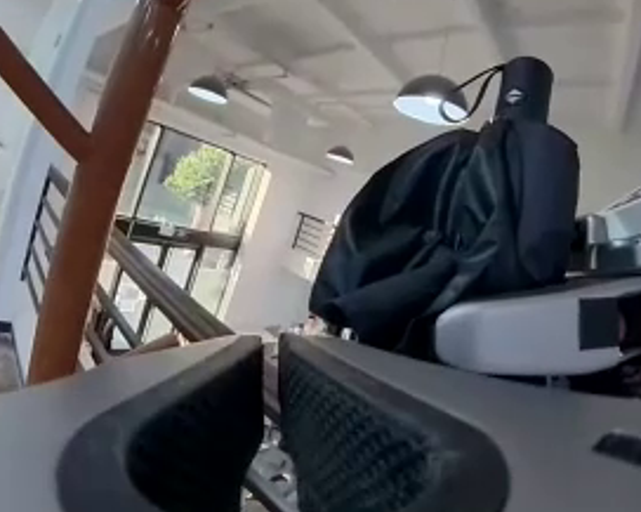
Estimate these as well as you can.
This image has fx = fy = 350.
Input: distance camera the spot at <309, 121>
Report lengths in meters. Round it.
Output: 5.03
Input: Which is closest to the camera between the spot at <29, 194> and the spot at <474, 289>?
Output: spot at <474, 289>
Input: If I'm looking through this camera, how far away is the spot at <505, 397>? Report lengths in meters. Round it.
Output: 0.08
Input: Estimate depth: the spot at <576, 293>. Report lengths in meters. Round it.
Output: 0.12
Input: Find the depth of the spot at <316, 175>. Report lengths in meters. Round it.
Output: 5.56
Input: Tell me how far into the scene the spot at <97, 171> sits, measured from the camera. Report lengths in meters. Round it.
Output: 0.18
